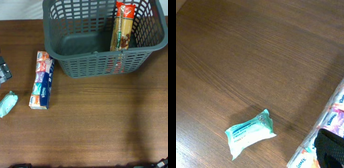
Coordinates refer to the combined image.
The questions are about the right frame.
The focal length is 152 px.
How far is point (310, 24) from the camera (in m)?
0.435
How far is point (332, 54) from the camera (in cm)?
39.9
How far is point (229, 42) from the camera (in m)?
0.467
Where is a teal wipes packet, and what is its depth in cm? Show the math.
Pixel: (249, 132)
Edge pixels: (228, 145), (272, 120)
Span in the image = sqrt((272 - 228)^2 + (145 - 120)^2) = 51 px
Real span ≈ 11.5 cm
Depth = focal length * real span / span in the image = 152 * 11.5 / 51 = 34.3 cm
